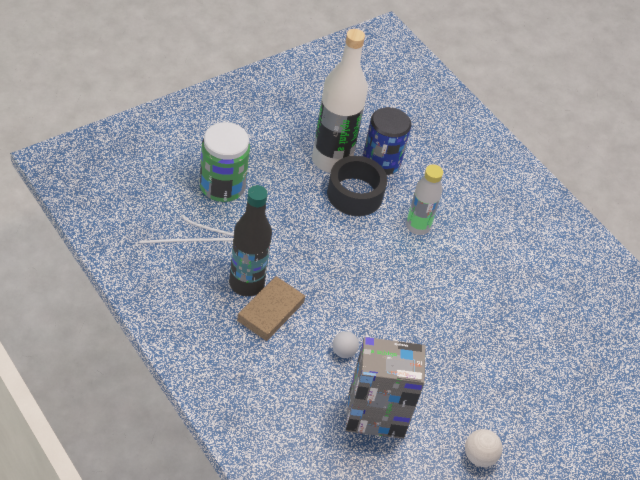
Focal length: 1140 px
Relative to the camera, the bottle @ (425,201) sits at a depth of 1.95 m.
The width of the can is 0.07 m.
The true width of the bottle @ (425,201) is 0.04 m.
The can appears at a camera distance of 2.02 m.
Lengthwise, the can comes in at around 0.10 m.
